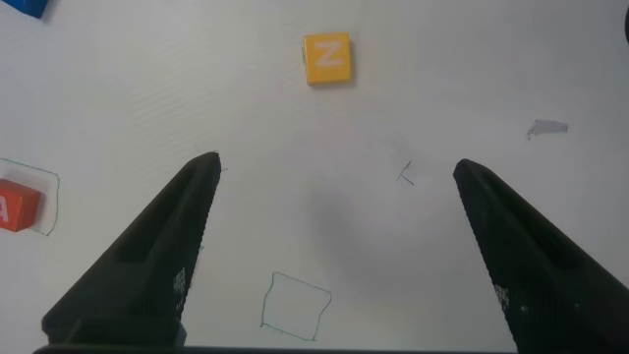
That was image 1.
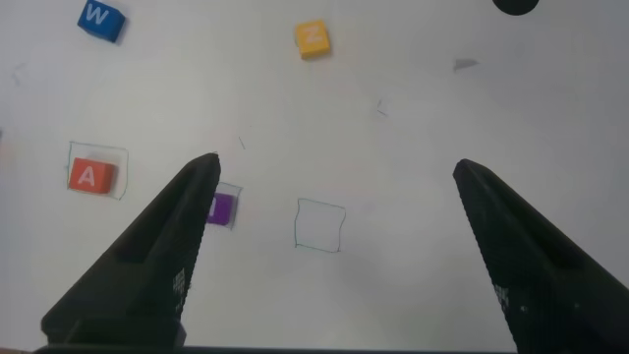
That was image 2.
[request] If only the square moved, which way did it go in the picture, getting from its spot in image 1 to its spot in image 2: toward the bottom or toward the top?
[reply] Toward the top
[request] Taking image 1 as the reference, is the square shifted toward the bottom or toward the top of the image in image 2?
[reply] Toward the top
